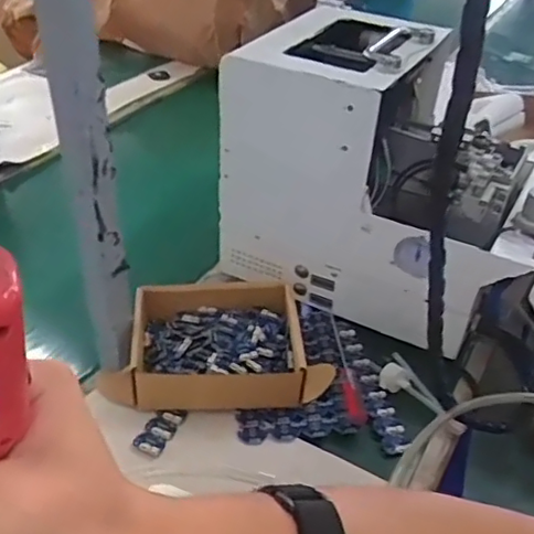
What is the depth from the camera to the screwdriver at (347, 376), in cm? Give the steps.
Edge pixels: (329, 314), (365, 424)
Physical span across the line of sight ≈ 12.0 cm
Span in pixels = √((365 − 329)² + (424 − 314)²) = 116 px
Focal length ≈ 640 px
Distance = focal length × physical span / span in pixels = 640 × 12.0 / 116 = 66.2 cm
